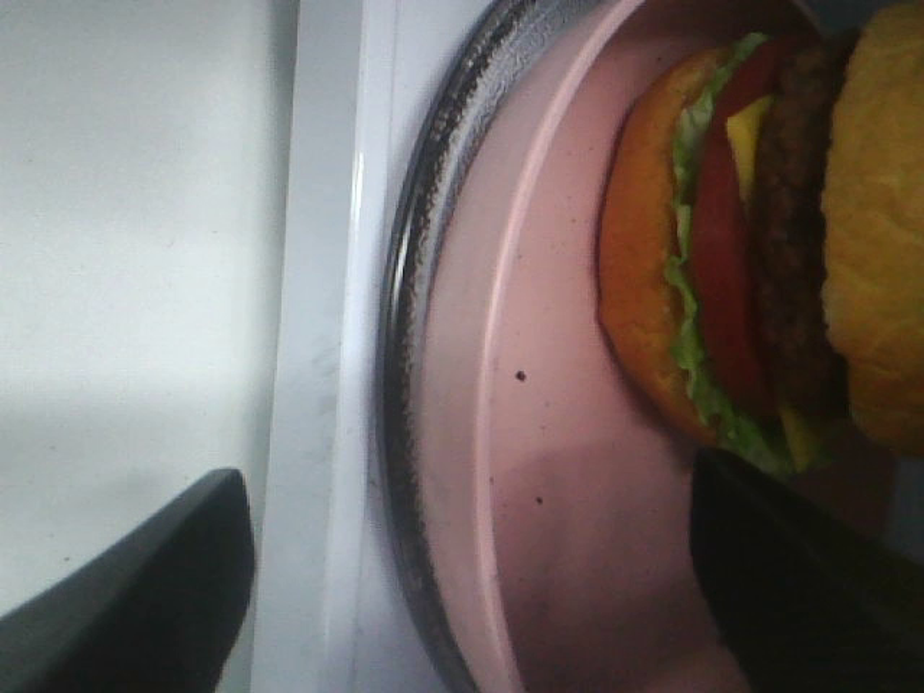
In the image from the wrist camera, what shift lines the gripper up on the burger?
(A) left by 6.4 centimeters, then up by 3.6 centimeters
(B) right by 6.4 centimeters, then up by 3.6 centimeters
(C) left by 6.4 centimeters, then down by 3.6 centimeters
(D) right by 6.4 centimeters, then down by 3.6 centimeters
B
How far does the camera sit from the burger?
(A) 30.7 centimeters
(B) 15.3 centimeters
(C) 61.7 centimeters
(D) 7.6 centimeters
B
